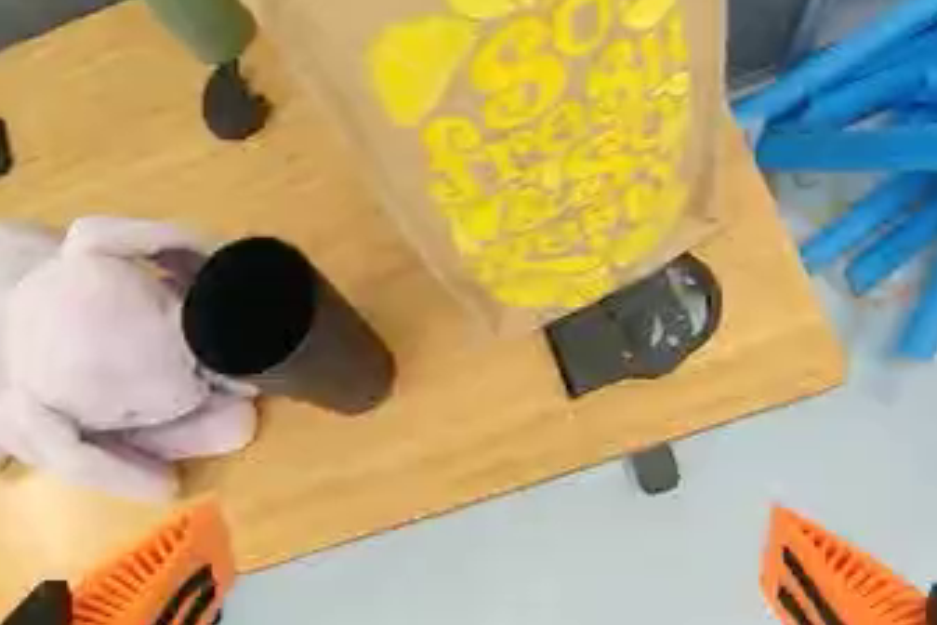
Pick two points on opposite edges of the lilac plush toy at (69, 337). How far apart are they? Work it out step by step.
True span ≈ 15.9 cm
Edges: (64, 242), (78, 482)
Span in pixels = √((78 − 64)² + (482 − 242)²) = 240 px
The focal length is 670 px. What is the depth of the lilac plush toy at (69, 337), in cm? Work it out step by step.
Distance = focal length × true span ÷ span in pixels = 670 × 15.9 ÷ 240 = 44.4 cm
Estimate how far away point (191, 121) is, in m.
0.657
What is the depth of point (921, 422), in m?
1.152
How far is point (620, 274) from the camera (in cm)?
50.9
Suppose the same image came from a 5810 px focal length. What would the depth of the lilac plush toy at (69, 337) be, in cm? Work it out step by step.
Distance = focal length × true span ÷ span in pixels = 5810 × 15.9 ÷ 240 = 384.9 cm
